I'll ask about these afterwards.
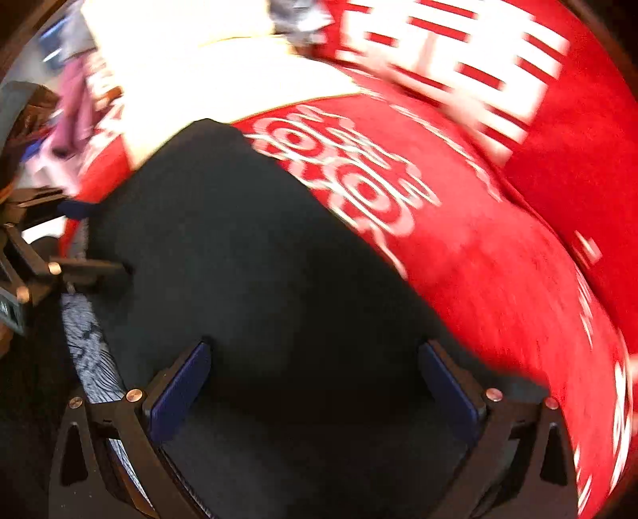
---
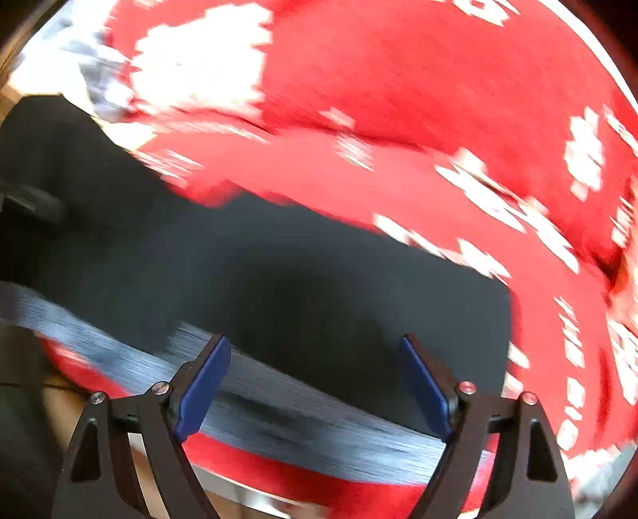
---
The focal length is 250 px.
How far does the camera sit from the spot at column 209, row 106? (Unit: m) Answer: ~0.412 metres
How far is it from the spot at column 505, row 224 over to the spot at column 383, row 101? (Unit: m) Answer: ~0.283 metres
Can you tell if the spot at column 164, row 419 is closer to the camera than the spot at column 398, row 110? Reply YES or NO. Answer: YES
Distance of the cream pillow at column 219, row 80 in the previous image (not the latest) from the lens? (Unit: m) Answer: ~0.238 metres
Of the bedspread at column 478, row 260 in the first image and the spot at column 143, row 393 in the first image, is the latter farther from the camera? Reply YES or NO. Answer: NO
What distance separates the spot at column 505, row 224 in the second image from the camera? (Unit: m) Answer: ~0.312 metres
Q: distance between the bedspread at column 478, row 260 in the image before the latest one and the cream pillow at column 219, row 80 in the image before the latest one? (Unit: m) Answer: ~0.372 metres
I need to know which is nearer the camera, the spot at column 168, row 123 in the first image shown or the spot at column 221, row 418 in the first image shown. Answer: The spot at column 221, row 418 in the first image shown
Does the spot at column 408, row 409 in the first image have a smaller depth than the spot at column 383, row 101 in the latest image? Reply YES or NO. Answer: YES
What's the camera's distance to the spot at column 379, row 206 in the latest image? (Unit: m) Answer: ~0.284 metres
